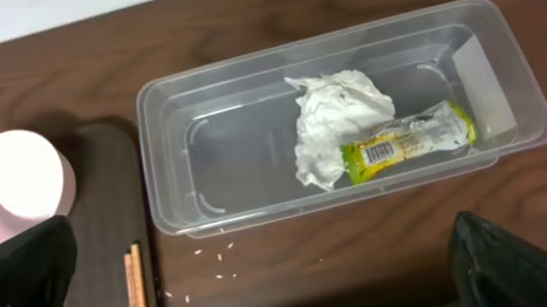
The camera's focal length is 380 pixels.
Q1. How far off is the small white bowl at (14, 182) from the hand's fingertips?
Options: 16 in | 25 in
A1. 16 in

Q2. Lateral shift needed to align the end effector with the white tissue?
Options: 3 in right | 3 in left
A2. 3 in right

Q3. Would the hand remain short of the white tissue following a 5.5 in forward move along its axis?
Options: Yes | No
A3. Yes

